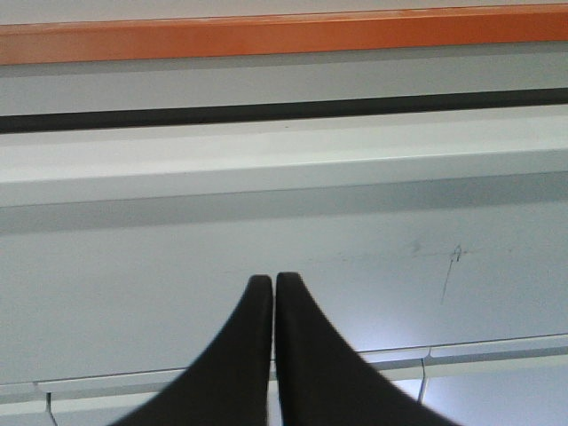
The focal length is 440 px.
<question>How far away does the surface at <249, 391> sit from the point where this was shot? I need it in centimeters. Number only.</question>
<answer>6.6</answer>
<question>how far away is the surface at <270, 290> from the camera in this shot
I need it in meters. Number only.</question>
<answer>0.104</answer>
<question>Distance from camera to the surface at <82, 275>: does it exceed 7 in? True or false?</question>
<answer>True</answer>
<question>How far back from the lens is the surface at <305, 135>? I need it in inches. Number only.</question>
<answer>12.3</answer>
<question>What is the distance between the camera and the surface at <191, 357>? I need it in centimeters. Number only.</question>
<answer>38.8</answer>
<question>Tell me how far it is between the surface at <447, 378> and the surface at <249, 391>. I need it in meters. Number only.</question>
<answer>0.435</answer>
